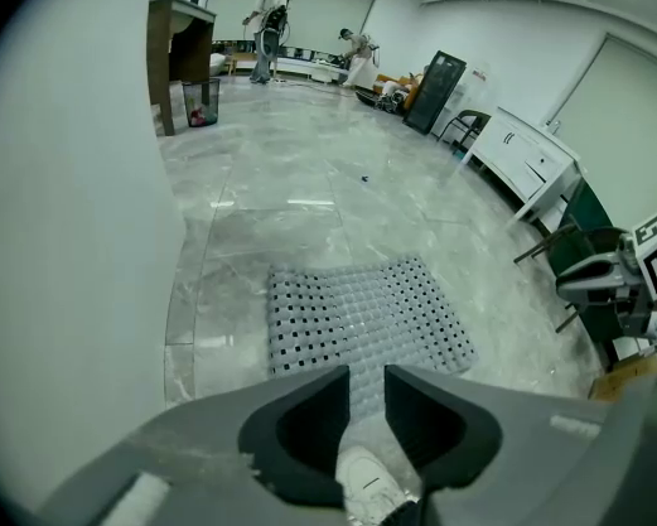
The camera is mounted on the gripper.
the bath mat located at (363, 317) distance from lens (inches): 17.2
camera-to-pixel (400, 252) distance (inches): 23.3
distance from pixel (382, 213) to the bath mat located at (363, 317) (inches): 17.2
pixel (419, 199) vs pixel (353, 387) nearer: pixel (353, 387)
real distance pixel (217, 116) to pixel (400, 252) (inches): 54.6
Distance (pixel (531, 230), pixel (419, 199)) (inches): 57.8
